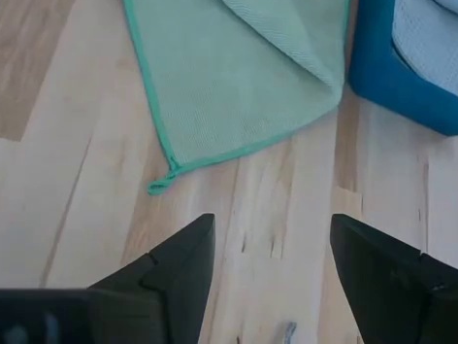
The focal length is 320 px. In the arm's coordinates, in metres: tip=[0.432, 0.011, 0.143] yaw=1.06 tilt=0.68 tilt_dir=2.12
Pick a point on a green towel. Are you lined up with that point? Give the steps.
Green towel: pixel (241, 51)
Where the gripper would land if lowered straight down: (187, 233)
Offset right in the image ≈ 0.044 m
Offset up in the image ≈ 0.169 m
Image right, in the arm's axes = (cos(yaw), sin(yaw)) = (cos(1.06), sin(1.06)) = (0.489, 0.872)
Image up, in the arm's axes = (-sin(yaw), cos(yaw)) = (-0.872, 0.489)
Move = offset right · image right + offset up · image up = 0.044 · (0.489, 0.872) + 0.169 · (-0.872, 0.489) = (-0.126, 0.121) m
Target = tip + move = (0.432, 0.011) + (-0.126, 0.121) = (0.306, 0.132) m
Distance to move = √((-0.126)² + 0.121²) = 0.175 m
Lined up (within 0.02 m)? 0.175 ≥ 0.02, so no
